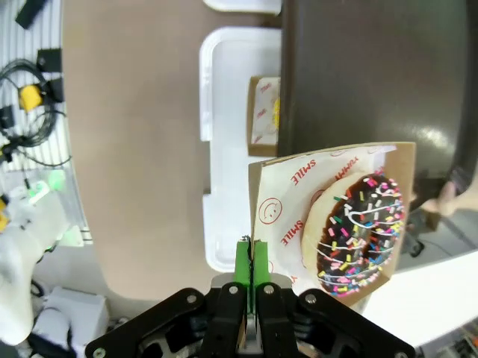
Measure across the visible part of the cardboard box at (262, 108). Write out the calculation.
True span: about 13.6 cm
Edges: (261, 156), (264, 77)
Apparent span = sqrt((264 - 261)^2 + (156 - 77)^2) = 79 px
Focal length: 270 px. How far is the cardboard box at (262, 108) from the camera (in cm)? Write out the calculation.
Depth = focal length * true span / apparent span = 270 * 13.6 / 79 = 46.5 cm
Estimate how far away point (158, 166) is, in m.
0.478
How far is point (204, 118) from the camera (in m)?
0.423
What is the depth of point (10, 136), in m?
0.531
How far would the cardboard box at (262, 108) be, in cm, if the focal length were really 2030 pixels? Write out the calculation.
Depth = focal length * true span / apparent span = 2030 * 13.6 / 79 = 349.5 cm
